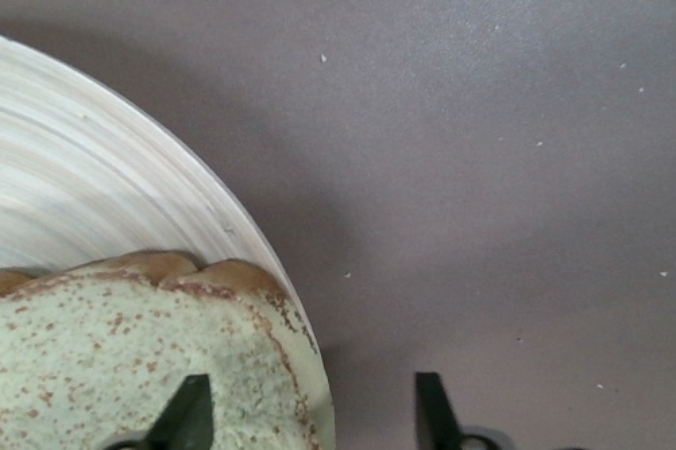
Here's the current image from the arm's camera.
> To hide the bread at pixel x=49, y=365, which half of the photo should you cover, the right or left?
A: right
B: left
B: left
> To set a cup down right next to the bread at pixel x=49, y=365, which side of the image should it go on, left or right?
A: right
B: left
B: left
